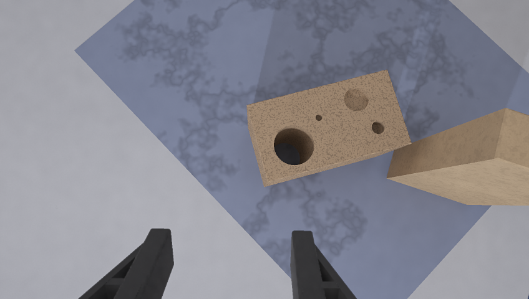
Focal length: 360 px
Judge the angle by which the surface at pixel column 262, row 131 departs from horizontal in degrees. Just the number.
0

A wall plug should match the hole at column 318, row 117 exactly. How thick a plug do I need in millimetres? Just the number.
4

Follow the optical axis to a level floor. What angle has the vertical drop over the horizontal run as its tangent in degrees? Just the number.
81

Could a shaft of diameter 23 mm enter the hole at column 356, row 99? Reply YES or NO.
NO

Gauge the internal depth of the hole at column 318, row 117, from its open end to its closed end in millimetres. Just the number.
4

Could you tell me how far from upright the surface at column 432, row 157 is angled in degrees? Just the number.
0

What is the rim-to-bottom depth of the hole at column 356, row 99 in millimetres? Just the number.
4

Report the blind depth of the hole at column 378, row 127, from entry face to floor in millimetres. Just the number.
9

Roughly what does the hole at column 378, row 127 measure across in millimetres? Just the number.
8

